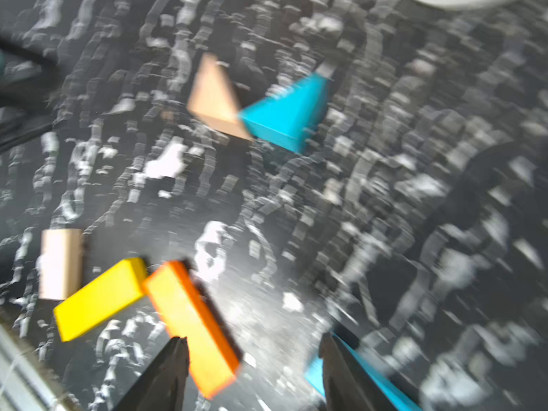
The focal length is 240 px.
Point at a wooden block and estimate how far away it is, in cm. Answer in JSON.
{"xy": [61, 241], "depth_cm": 21.7}
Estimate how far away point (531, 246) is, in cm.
13.0
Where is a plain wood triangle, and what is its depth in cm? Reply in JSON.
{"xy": [211, 103], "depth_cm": 16.3}
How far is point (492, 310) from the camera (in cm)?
13.3
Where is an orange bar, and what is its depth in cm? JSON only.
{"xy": [188, 318], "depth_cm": 17.2}
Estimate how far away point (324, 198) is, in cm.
16.5
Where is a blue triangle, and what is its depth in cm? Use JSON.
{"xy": [279, 119], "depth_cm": 14.8}
